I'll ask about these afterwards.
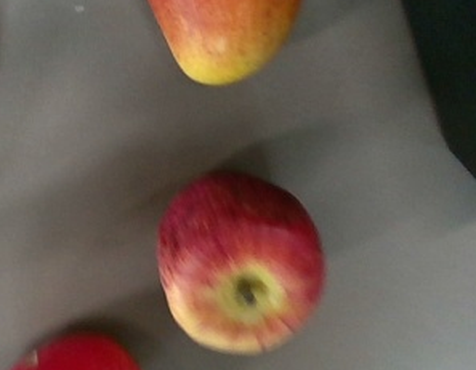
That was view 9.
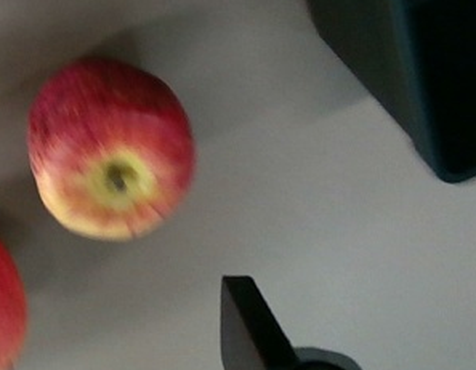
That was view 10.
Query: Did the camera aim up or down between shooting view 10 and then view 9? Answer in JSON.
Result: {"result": "up"}
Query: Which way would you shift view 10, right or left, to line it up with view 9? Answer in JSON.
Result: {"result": "right"}
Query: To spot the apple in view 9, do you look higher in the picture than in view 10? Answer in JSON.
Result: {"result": "no"}
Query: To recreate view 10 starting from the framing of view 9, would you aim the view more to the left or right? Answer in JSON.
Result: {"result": "right"}
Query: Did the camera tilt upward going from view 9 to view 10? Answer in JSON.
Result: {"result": "no"}
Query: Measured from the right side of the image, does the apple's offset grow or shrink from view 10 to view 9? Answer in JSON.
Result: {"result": "shrink"}
